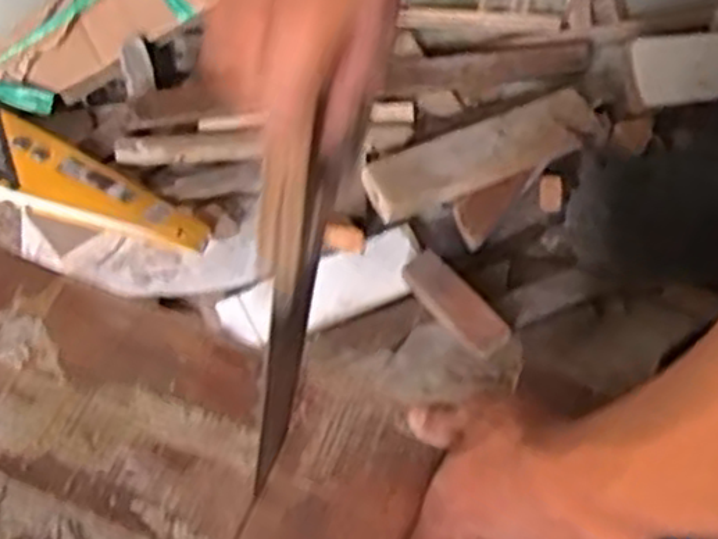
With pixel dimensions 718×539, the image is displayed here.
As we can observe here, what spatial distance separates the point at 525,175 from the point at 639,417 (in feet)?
1.82

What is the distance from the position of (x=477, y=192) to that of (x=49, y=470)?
0.47 meters

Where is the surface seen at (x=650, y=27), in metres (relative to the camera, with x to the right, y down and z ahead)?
(0.297, -0.247, 0.943)

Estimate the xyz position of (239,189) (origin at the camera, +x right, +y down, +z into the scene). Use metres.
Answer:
(-0.107, -0.071, 0.826)

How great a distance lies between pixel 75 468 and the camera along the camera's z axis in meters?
0.47

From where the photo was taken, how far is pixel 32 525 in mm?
678

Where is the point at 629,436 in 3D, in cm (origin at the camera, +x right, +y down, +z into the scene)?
(8.6, 5.3, 29.6)

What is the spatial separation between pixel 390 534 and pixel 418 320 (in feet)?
1.05

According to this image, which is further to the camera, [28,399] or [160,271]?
[160,271]

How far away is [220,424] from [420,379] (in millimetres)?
294

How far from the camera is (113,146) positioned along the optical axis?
0.83m

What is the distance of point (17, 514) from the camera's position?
2.237ft

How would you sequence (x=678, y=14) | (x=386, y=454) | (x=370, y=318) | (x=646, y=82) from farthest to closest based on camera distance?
(x=678, y=14) > (x=646, y=82) > (x=370, y=318) > (x=386, y=454)

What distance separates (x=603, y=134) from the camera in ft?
2.85

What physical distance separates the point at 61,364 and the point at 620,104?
23.27 inches

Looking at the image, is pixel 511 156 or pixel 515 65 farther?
pixel 515 65

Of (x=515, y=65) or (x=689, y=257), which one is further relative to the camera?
(x=515, y=65)

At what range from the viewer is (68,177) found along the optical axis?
0.80m

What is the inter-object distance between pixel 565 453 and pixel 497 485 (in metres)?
0.06

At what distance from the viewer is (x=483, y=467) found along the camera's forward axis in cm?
40.4

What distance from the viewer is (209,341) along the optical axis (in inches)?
20.19

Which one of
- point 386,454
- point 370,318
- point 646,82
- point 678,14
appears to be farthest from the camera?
point 678,14

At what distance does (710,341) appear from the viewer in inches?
10.46
